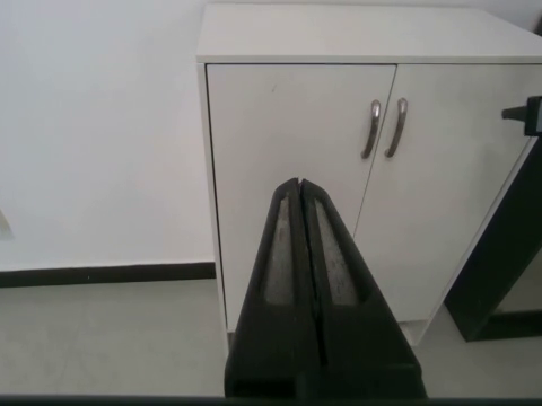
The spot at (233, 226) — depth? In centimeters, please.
65.3
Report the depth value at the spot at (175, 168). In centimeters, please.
92.9
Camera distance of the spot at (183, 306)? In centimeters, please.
113.3
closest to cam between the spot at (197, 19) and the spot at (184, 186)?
spot at (197, 19)
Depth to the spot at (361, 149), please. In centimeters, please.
58.8
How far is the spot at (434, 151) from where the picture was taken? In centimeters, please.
61.2
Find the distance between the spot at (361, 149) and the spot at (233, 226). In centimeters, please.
25.7
